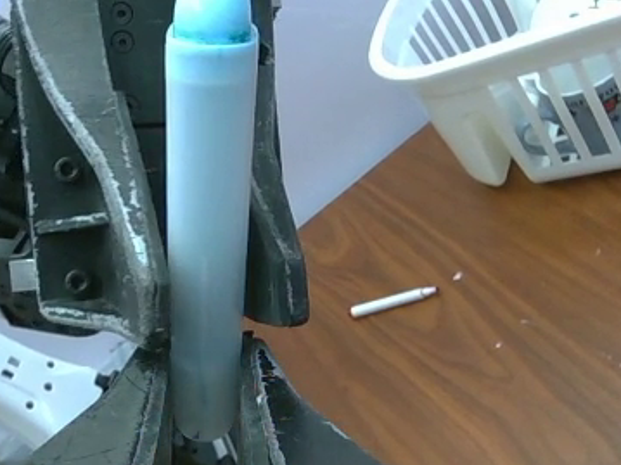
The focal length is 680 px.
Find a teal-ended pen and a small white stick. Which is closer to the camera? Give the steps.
Teal-ended pen: at (211, 33), depth ≈ 9.2 cm
Small white stick: at (416, 294), depth ≈ 58.6 cm
Compare the depths: 9.2 < 58.6
Answer: teal-ended pen
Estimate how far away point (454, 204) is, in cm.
64.2
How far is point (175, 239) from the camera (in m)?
0.110
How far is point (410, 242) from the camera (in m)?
0.645
